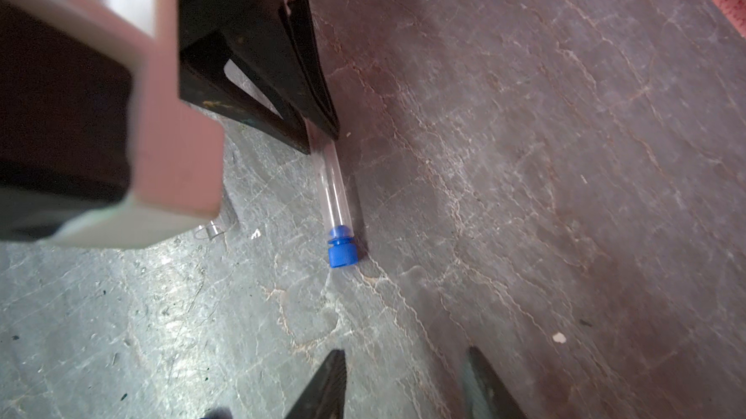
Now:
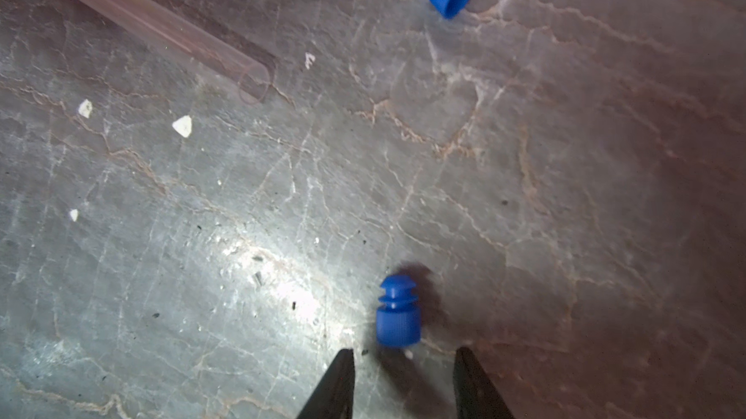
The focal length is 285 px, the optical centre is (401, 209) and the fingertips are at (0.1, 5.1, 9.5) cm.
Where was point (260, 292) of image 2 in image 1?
[108, 370]
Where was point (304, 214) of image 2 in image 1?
[181, 331]
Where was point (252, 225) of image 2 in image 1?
[141, 316]
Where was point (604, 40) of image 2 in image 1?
[420, 340]
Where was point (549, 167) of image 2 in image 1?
[349, 402]
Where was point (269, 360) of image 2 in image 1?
out of view
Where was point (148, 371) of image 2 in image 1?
out of view
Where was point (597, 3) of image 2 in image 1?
[427, 316]
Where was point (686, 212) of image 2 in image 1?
out of view
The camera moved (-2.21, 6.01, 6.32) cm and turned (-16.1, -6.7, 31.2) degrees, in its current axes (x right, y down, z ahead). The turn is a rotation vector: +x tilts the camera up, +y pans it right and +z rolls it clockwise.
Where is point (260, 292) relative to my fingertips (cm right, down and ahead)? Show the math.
Match in image 1: (108, 370)
Lens distortion: small
With the camera's turn undone = (108, 370) rotated by (16.1, 6.7, -31.2) degrees = (280, 360)
Disparity in y = 360 − 292 = 68 px
Pixels from centre = 360 − 209 = 151 px
Depth = (focal length × move down − pixels from centre × move ahead) / disparity = (285 × 6.01 − 151 × 6.32) / 68 = (1712.85 − 954.32) / 68 = 758.53 / 68 = 11.2 cm
Right of the camera ≈ -5.5 cm
Down from the camera ≈ 3.0 cm
From the fingertips = (right, down, depth) − fingertips = (-5.5, 3.0, 11.2) − (0.1, 5.1, 9.5) = (-5.6, -2.1, 1.7) cm
If I closed now, would that point be between the fingertips? no
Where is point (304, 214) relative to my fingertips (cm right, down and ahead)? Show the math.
Match in image 1: (181, 331)
Lens distortion: small
With the camera's turn undone = (181, 331) rotated by (16.1, 6.7, -31.2) degrees = (307, 313)
Disparity in y = 313 − 214 = 99 px
Pixels from centre = 313 − 209 = 104 px
Depth = (focal length × move down − pixels from centre × move ahead) / disparity = (285 × 6.01 − 104 × 6.32) / 99 = (1712.85 − 657.28) / 99 = 1055.57 / 99 = 10.7 cm
Right of the camera = (x − centre x) × depth / focal length = (304 − 401) × 10.7 / 285 = -3.6 cm
Down from the camera = (y − centre y) × depth / focal length = (214 − 209) × 10.7 / 285 = 0.2 cm
From the fingertips = (right, down, depth) − fingertips = (-3.6, 0.2, 10.7) − (0.1, 5.1, 9.5) = (-3.7, -4.9, 1.2) cm
If I closed now, would that point be between the fingertips? no
